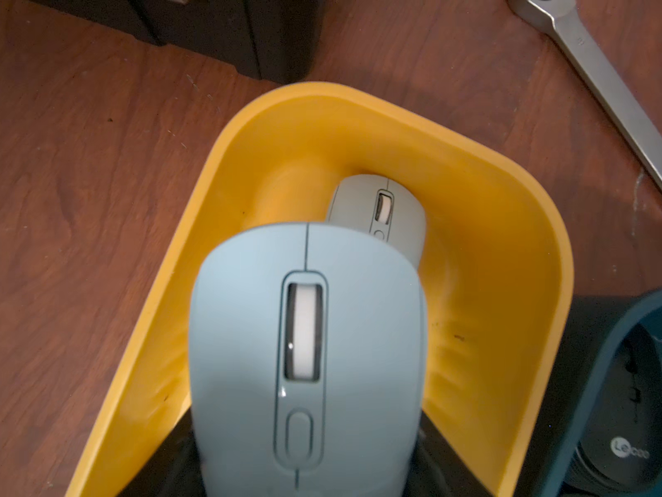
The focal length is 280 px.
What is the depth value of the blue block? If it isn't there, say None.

None

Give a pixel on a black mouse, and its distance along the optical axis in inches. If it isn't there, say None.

[627, 447], 6.3 inches

